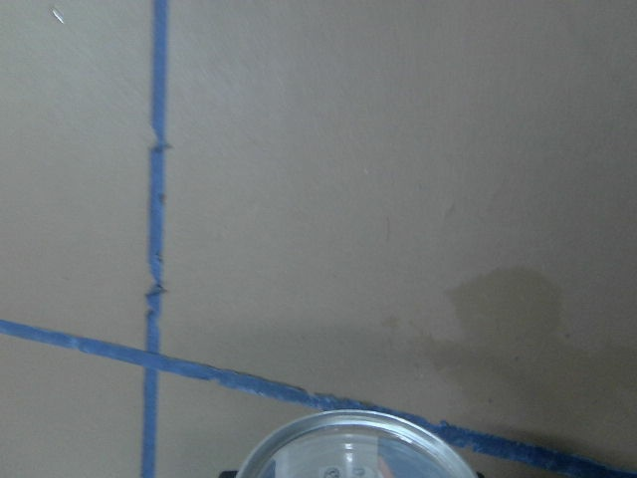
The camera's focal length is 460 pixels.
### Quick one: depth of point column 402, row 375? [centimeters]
Point column 402, row 375 sits about 23.1 centimeters away.

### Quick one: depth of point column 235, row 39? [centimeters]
Point column 235, row 39 sits about 24.4 centimeters away.

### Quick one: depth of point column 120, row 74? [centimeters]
Point column 120, row 74 sits about 27.1 centimeters away.

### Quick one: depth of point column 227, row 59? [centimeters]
Point column 227, row 59 sits about 24.7 centimeters away.

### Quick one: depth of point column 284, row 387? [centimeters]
Point column 284, row 387 sits about 25.3 centimeters away.

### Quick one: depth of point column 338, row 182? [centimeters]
Point column 338, row 182 sits about 23.3 centimeters away.

